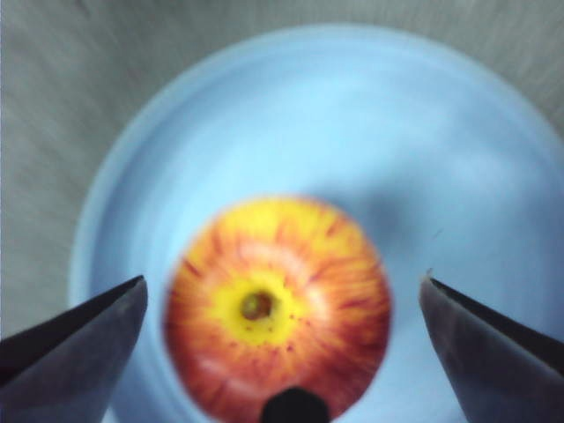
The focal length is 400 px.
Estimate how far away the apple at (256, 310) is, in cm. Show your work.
Actual size: about 6.5 cm
Opposite edges: (166, 310), (390, 310)
Size in pixels = 390 - 166 = 224 px
Distance from the camera = focal length * actual size / size in pixels = 400 * 6.5 / 224 = 11.6 cm
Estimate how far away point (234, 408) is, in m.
0.110
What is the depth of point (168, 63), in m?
0.188
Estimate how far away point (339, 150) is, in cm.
18.0
